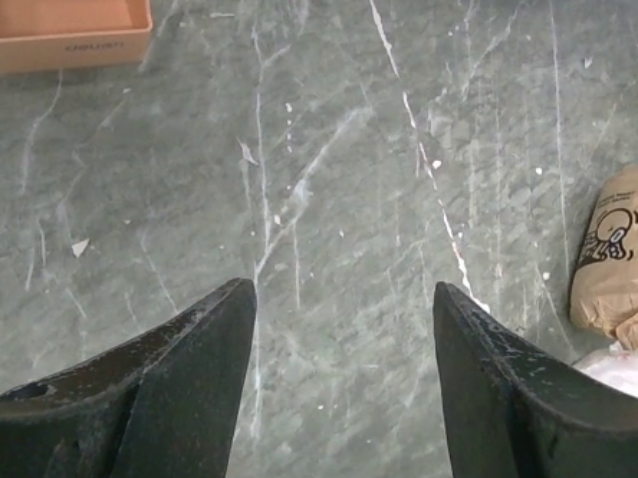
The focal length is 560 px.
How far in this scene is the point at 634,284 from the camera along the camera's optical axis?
0.404 metres

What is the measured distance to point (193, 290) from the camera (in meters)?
0.362

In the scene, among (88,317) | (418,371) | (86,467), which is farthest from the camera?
(418,371)

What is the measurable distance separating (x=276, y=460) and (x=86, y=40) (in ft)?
0.910

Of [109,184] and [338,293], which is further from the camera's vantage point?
[338,293]

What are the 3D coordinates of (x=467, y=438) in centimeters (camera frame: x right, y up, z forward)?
(2.7, -3.6, 10.0)

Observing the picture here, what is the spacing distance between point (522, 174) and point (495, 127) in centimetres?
4.9

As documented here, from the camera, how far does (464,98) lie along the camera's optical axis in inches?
18.52

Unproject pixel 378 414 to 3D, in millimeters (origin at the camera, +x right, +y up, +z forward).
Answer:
(43, -124, 399)

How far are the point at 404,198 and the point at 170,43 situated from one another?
0.199 metres

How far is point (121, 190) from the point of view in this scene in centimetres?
35.4

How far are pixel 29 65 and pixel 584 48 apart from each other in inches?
19.32

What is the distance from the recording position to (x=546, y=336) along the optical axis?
1.540 ft

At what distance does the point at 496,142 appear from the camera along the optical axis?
1.567 feet

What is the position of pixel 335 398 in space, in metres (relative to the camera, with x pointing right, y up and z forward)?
(0.012, -0.109, 0.388)

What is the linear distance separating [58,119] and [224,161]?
10.1 centimetres

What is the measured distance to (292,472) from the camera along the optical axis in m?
0.370

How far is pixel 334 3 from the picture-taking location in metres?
0.433

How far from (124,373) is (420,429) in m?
0.359

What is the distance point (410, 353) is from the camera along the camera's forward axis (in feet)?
1.364

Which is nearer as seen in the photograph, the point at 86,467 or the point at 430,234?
the point at 86,467

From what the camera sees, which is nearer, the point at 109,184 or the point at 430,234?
the point at 109,184

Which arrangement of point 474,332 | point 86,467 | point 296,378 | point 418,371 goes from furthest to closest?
point 418,371, point 296,378, point 474,332, point 86,467
